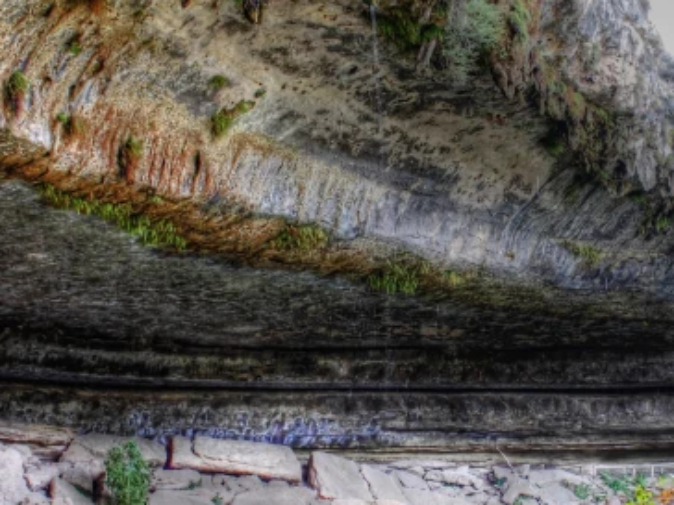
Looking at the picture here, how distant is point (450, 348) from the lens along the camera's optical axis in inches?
804

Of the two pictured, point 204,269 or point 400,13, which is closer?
point 400,13

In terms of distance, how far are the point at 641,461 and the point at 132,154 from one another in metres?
18.3

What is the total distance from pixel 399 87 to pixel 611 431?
14.8 metres

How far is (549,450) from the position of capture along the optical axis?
2351cm

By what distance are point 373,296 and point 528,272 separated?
9.45 ft

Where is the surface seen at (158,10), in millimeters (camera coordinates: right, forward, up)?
(-1792, 9402, 2452)

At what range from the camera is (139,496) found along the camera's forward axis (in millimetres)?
18275

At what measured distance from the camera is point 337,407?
21.7 m

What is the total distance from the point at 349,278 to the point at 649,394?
1144 centimetres

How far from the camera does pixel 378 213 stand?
13810 mm

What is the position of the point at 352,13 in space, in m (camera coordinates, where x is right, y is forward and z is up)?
(0.20, 10.15, 2.67)

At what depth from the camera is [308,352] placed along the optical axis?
19728mm

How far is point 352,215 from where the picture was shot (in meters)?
13.6

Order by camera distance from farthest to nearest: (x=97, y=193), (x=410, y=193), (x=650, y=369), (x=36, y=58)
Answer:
(x=650, y=369), (x=410, y=193), (x=97, y=193), (x=36, y=58)

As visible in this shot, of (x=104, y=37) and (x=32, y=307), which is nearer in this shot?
(x=104, y=37)

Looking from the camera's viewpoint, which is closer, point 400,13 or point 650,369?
point 400,13

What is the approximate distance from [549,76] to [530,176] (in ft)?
8.08

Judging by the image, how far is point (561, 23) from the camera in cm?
1132

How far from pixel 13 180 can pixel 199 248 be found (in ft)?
10.9

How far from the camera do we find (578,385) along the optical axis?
2183 cm

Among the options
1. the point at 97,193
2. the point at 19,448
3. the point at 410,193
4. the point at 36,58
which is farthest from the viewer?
the point at 19,448

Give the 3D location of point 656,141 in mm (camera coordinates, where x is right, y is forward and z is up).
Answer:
(5188, 14087, 1804)
